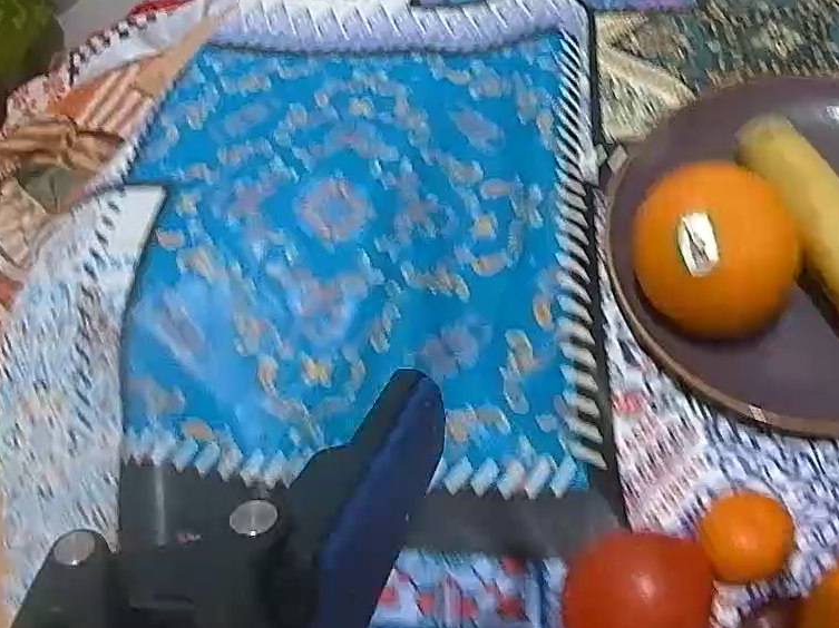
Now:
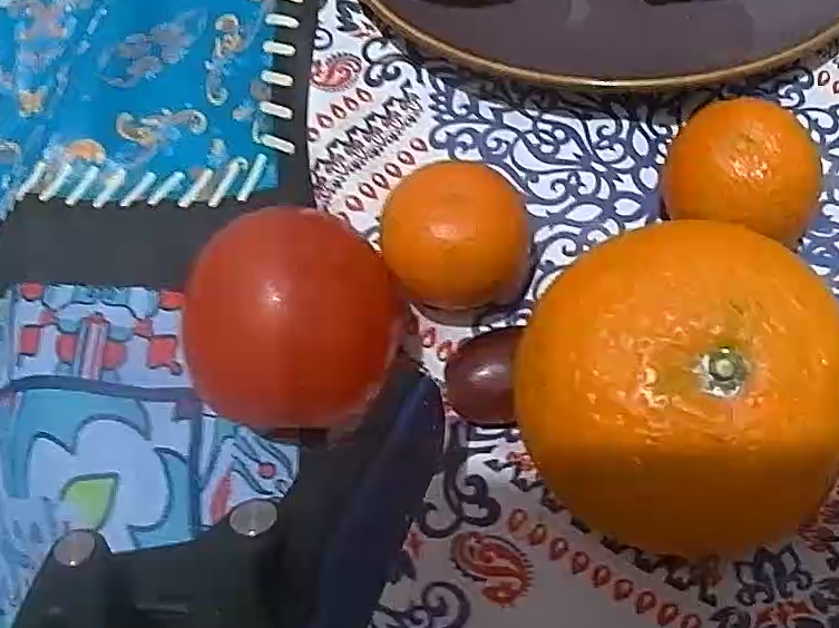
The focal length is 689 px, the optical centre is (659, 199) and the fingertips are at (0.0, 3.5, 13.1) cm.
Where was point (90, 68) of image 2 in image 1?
[392, 363]
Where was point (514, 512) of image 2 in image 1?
out of view
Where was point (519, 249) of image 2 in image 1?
[784, 547]
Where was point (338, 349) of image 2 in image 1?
[685, 619]
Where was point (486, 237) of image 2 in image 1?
[769, 543]
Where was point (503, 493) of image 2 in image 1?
out of view
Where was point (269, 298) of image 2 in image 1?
[644, 591]
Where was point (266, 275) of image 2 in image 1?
[641, 576]
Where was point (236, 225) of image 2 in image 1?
[609, 538]
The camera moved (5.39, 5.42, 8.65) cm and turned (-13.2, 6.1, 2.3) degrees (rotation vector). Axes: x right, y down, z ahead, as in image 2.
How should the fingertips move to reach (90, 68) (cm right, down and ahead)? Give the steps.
Same point in image 1: (392, 363)
Lens distortion: too large to triangulate
Estimated depth ≈ 16.4 cm
Right of the camera ≈ -18.6 cm
Down from the camera ≈ -4.3 cm
From the fingertips = (right, down, depth) - fingertips = (-18.6, -4.3, 16.4) - (0.0, 3.5, 13.1) = (-18.6, -7.8, 3.3) cm
Between the fingers? no
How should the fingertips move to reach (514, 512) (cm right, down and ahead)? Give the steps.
Same point in image 1: out of view, so can't triangulate
Estimated depth ≈ 12.5 cm
Right of the camera ≈ -2.9 cm
Down from the camera ≈ 6.3 cm
From the fingertips = (right, down, depth) - fingertips = (-2.9, 6.3, 12.5) - (0.0, 3.5, 13.1) = (-2.9, 2.8, -0.6) cm
Between the fingers? no
